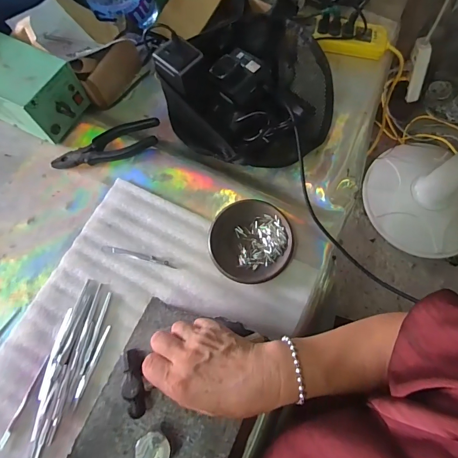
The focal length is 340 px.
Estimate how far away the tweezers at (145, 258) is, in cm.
47.2
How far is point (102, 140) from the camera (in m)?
0.517
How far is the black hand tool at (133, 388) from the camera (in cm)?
36.2
